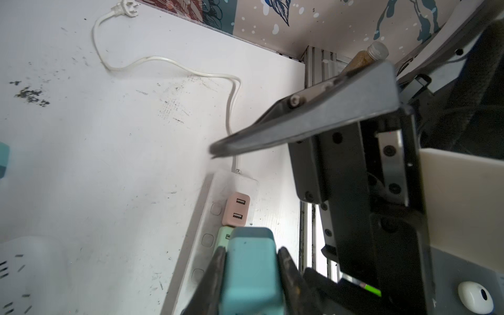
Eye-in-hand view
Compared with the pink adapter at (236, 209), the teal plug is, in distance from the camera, closer.
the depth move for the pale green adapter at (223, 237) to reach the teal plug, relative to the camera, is closer
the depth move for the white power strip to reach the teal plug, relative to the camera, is closer
